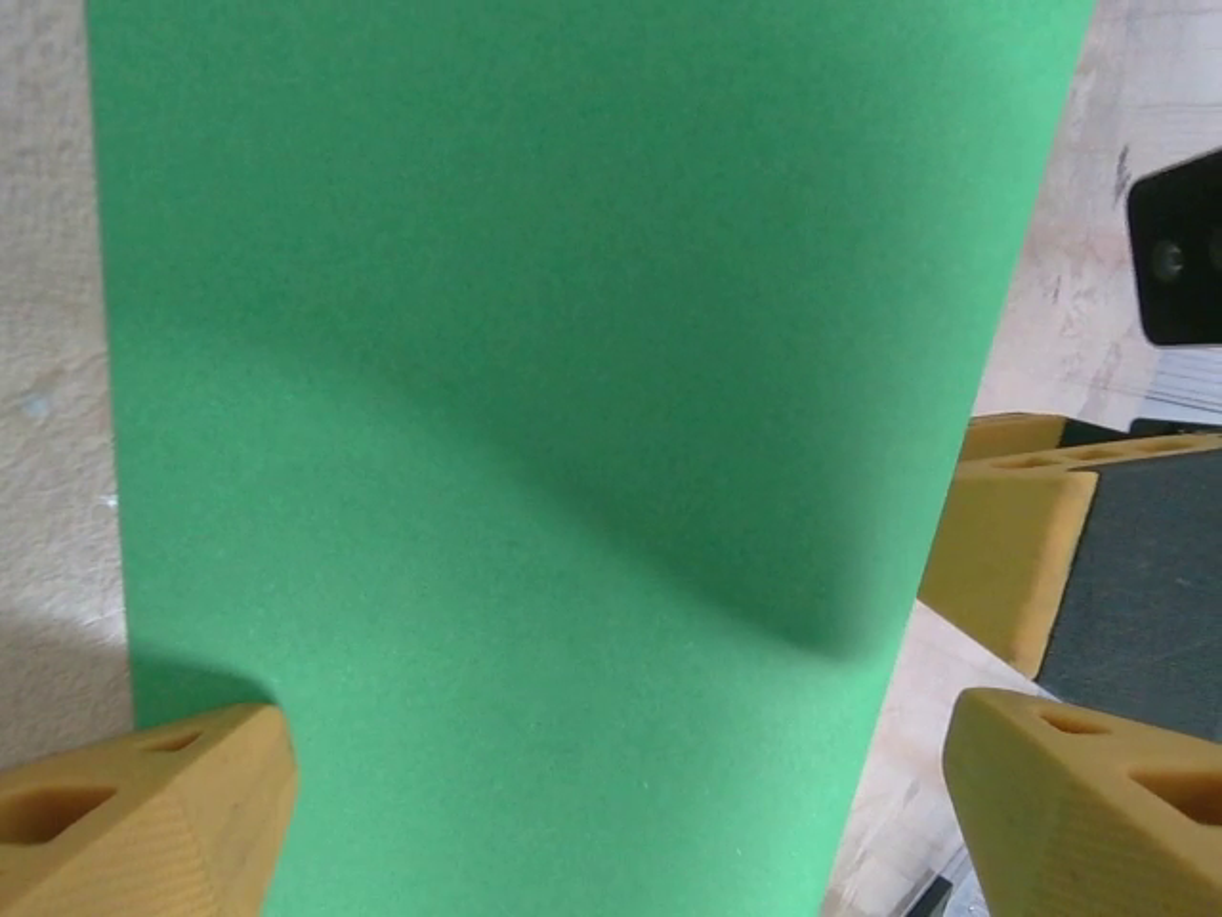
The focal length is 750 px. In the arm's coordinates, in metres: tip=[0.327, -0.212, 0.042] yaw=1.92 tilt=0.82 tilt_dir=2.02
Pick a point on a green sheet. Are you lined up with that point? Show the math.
Green sheet: at (548, 329)
Where the gripper would land if lowered vertically: (520, 666)
Offset right in the image ≈ 0.008 m
Offset up in the image ≈ 0.047 m
Image right, in the arm's axes = (cos(yaw), sin(yaw)) = (cos(1.92), sin(1.92)) = (-0.342, 0.940)
Image up, in the arm's axes = (-sin(yaw), cos(yaw)) = (-0.940, -0.342)
Move = offset right · image right + offset up · image up = 0.008 · (-0.342, 0.940) + 0.047 · (-0.940, -0.342) = (-0.047, -0.009) m
Target = tip + move = (0.327, -0.212) + (-0.047, -0.009) = (0.280, -0.221) m
Distance to move = √((-0.047)² + (-0.009)²) = 0.048 m
Lined up (within 0.02 m)? 0.048 ≥ 0.02, so no
